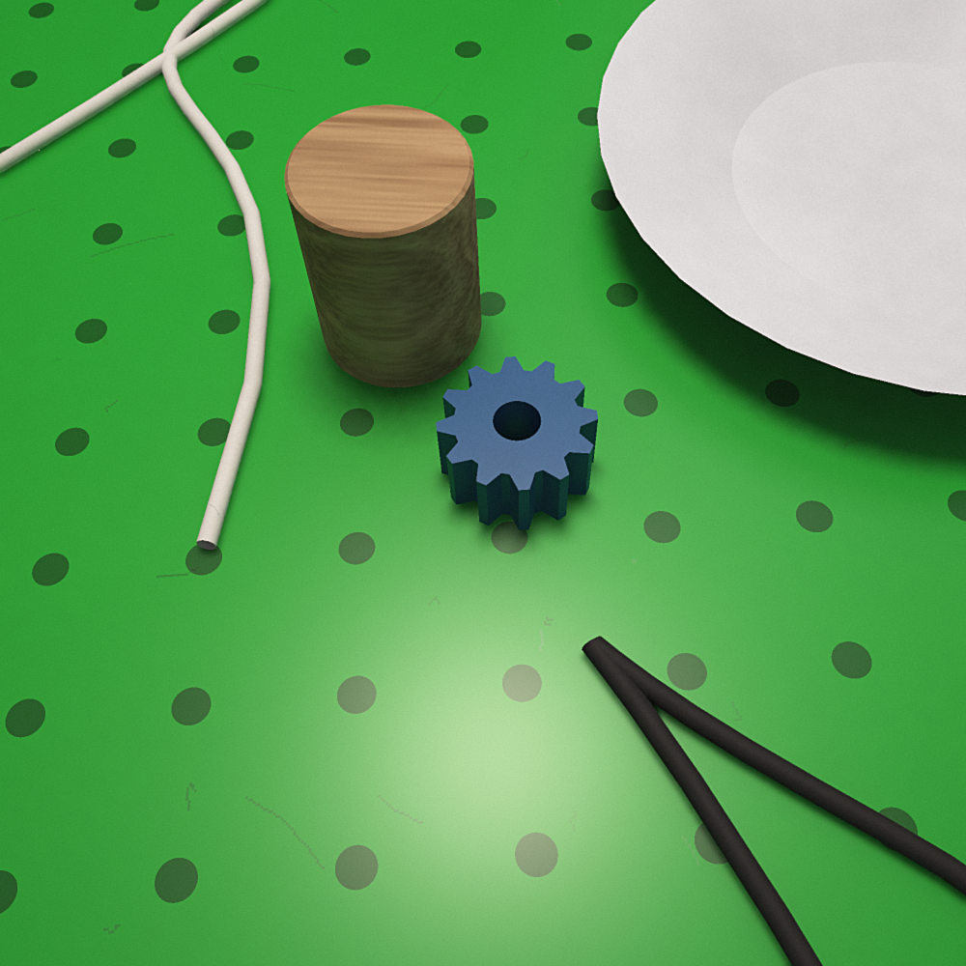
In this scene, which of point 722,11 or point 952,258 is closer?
point 952,258

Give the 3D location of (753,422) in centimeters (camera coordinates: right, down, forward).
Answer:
(6.3, -1.4, 24.3)

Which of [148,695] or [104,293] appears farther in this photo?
[104,293]

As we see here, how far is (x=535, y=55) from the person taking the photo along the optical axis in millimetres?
314

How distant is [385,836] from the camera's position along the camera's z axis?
0.648 ft

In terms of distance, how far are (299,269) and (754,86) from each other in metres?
0.137

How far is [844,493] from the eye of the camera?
233 millimetres

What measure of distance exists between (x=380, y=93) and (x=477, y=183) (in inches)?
1.88

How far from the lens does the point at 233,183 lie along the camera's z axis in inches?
11.19

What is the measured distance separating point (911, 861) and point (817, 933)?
2.3 centimetres

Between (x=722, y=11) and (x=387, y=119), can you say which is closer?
(x=387, y=119)

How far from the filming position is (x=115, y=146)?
0.981 ft

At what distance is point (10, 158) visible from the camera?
0.293 m

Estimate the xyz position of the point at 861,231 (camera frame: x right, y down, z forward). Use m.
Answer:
(0.096, -0.064, 0.268)

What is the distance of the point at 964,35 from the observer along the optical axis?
0.299 meters

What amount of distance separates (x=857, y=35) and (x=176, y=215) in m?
0.199

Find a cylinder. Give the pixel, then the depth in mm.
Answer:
[389,241], 209 mm

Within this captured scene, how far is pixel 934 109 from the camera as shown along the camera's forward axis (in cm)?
29.0
